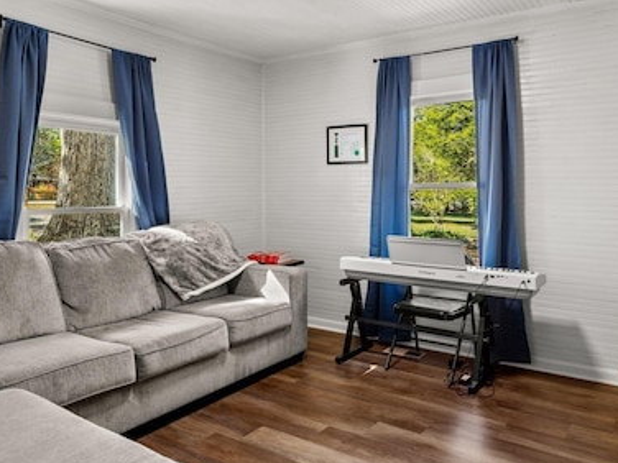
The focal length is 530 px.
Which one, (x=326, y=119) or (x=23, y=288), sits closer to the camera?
(x=23, y=288)

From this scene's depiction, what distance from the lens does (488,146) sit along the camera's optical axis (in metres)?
3.84

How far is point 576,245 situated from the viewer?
3.63 metres

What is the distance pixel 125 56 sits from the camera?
3.96 m

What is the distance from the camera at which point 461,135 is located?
4.15 m

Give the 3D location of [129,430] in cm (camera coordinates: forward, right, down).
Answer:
(285, -92, 102)

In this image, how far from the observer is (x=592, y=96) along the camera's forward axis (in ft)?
11.4

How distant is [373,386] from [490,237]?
4.47 ft

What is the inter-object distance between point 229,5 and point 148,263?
1.88 meters

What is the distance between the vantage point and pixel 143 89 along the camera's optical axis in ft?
13.4

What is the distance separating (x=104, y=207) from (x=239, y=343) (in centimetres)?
153

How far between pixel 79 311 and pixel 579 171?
3.36m

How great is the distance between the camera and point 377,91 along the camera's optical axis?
4.41 m

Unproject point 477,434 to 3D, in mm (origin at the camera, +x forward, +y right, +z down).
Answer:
(2798, 887, 1059)

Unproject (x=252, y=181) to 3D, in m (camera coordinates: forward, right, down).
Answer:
(5.17, -0.54, -0.49)

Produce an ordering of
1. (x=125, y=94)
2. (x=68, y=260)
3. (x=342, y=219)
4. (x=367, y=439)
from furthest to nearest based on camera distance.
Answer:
(x=342, y=219)
(x=125, y=94)
(x=68, y=260)
(x=367, y=439)

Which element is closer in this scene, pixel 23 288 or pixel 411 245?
pixel 23 288

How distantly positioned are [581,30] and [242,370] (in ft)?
10.6

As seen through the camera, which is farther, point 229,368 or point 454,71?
point 454,71

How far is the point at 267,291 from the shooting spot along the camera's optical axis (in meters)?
3.92

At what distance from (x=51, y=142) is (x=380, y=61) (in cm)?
259

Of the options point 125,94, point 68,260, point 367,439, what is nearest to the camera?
point 367,439

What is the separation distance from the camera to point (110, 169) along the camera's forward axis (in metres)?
4.09
